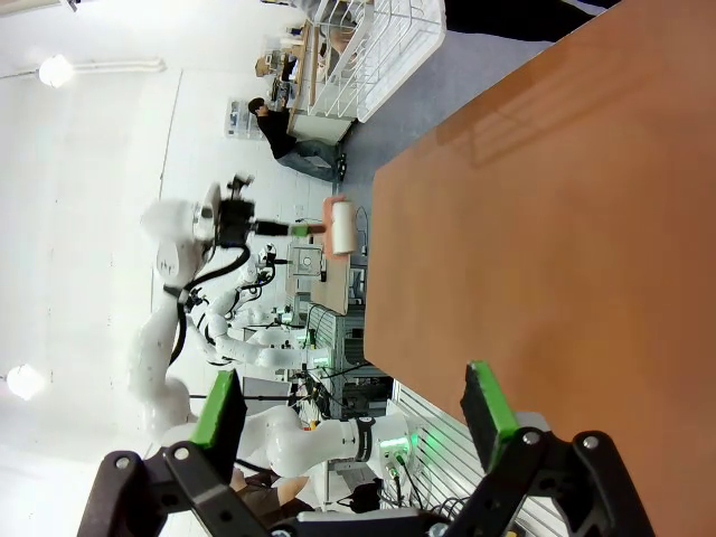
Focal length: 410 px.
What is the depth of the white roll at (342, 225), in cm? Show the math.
Physical size: about 10.4 cm
Opposite edges: (342, 201), (344, 253)
Size in the image = sqrt((344 - 342)^2 + (253 - 201)^2) = 52 px
Depth = focal length * physical size / size in the image = 410 * 10.4 / 52 = 82.0 cm
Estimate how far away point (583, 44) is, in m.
0.427
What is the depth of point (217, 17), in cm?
293.5
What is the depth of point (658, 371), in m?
0.322
